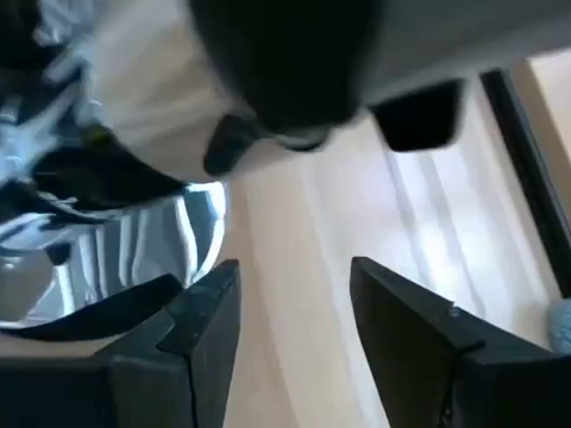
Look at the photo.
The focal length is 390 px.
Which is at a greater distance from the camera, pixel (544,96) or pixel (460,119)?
pixel (544,96)
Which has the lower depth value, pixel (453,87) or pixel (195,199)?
pixel (453,87)
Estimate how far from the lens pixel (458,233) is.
277 millimeters
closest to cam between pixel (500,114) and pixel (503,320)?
pixel (503,320)
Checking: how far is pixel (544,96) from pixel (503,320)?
278 millimeters
